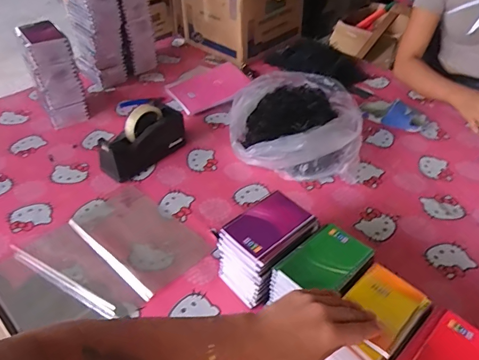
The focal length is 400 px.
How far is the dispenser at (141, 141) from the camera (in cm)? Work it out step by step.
Edge pixels: (100, 167), (182, 114)
True size ~ 22.6 cm
Apparent size = sqrt((182 - 100)**2 + (167 - 114)**2) = 98 px
Distance from the camera = focal length * true size / apparent size = 400 * 22.6 / 98 = 92.2 cm
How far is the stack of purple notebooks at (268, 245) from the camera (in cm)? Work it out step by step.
Edge pixels: (288, 198), (225, 284)
True size ~ 18.0 cm
Apparent size = sqrt((288 - 225)**2 + (284 - 198)**2) = 107 px
Distance from the camera = focal length * true size / apparent size = 400 * 18.0 / 107 = 67.3 cm
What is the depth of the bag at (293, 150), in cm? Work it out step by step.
Edge pixels: (229, 124), (363, 124)
True size ~ 33.3 cm
Apparent size = 363 - 229 = 134 px
Distance from the camera = focal length * true size / apparent size = 400 * 33.3 / 134 = 99.4 cm
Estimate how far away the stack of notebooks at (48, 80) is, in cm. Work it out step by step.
Edge pixels: (37, 21), (70, 125)
True size ~ 27.8 cm
Apparent size = sqrt((70 - 37)**2 + (125 - 21)**2) = 109 px
Distance from the camera = focal length * true size / apparent size = 400 * 27.8 / 109 = 102.0 cm
